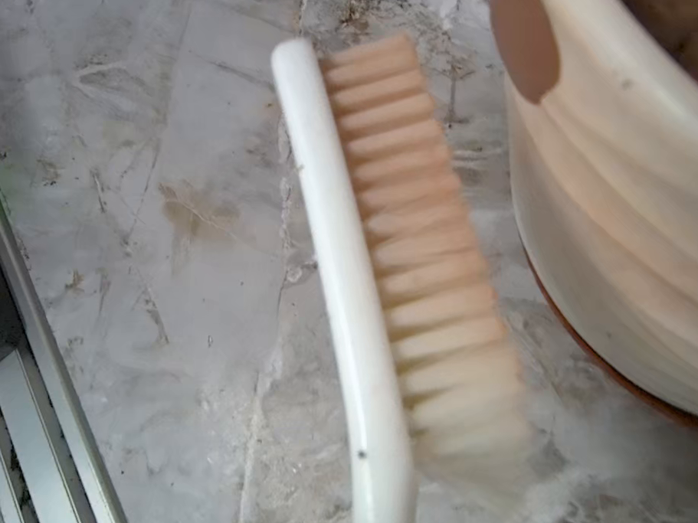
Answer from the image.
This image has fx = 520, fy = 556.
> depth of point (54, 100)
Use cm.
Approximately 36.2 cm
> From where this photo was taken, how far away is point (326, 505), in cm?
Approximately 23.7 cm
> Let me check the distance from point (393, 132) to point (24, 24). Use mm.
Approximately 397 mm
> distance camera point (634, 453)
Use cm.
Approximately 20.6 cm
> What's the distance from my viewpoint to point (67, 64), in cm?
Approximately 36.8 cm
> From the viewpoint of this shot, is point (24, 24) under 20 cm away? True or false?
False
